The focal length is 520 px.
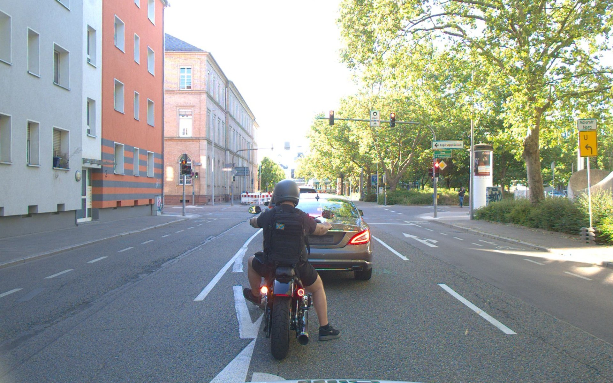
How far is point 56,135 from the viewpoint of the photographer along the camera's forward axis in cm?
1825

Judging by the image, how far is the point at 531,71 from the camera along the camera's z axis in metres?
17.7

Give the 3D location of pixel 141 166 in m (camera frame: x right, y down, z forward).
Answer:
(-8.92, -1.11, 27.00)

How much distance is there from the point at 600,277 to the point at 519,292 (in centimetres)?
279

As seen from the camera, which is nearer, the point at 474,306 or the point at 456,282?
the point at 474,306

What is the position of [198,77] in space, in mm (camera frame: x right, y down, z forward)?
(-10568, -9871, 48246)

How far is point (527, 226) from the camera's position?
2044 cm

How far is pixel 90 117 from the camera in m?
21.2

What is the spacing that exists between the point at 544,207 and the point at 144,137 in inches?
779

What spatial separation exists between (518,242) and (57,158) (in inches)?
612

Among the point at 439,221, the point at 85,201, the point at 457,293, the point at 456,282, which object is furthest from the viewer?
the point at 439,221

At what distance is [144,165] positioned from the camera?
27683 millimetres

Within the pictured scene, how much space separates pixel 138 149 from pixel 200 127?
21975 millimetres

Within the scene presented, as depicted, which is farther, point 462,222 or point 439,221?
point 439,221

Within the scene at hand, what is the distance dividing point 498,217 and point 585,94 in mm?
6138

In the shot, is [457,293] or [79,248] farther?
[79,248]

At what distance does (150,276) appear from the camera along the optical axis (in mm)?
9380

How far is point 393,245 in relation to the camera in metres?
14.5

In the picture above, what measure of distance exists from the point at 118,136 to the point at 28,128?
304 inches

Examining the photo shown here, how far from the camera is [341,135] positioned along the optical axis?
230 ft

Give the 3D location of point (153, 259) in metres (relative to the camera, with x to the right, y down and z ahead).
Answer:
(-3.60, 1.55, 11.77)

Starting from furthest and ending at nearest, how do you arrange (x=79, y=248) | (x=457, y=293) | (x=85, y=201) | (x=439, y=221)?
(x=439, y=221) > (x=85, y=201) > (x=79, y=248) > (x=457, y=293)

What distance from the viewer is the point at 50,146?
17.2 m
